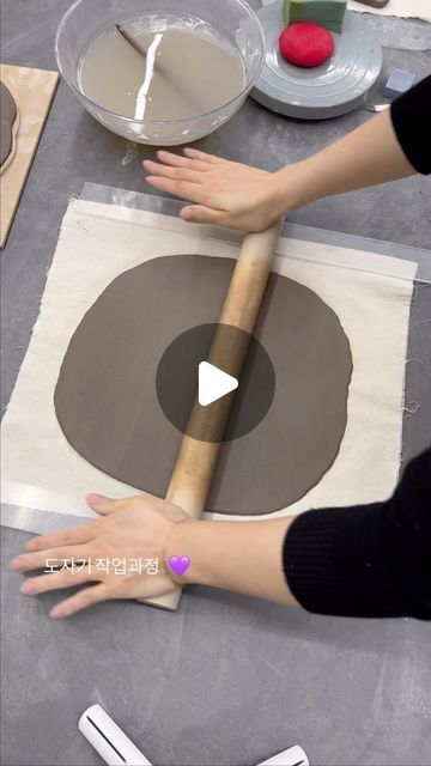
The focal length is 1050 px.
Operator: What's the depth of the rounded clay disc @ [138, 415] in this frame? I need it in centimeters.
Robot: Roughly 106.0 cm from the viewpoint.
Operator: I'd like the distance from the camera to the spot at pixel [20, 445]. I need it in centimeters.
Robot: Looks like 105.1 cm.
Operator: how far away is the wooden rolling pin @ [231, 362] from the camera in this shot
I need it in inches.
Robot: 42.0 in from the camera.
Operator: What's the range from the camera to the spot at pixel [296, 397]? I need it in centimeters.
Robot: About 107.0 cm from the camera.
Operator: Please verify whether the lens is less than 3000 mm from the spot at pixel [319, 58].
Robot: yes
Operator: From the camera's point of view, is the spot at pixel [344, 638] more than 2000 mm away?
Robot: no
